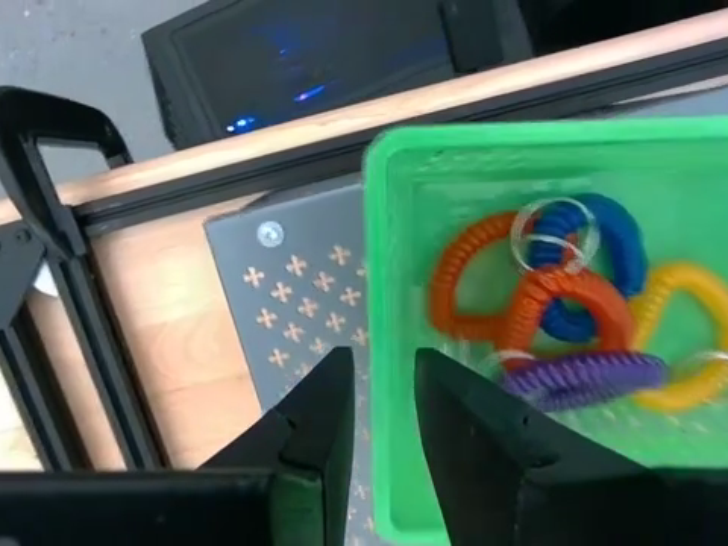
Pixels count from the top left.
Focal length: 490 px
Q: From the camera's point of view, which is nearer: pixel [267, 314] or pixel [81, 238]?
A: Pixel [267, 314]
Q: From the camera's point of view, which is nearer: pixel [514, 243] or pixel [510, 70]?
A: Pixel [514, 243]
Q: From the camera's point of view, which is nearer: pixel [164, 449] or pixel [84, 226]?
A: Pixel [84, 226]
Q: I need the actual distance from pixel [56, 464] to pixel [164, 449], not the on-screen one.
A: 7.3 centimetres
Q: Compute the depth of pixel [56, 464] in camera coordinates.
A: 32.7 centimetres
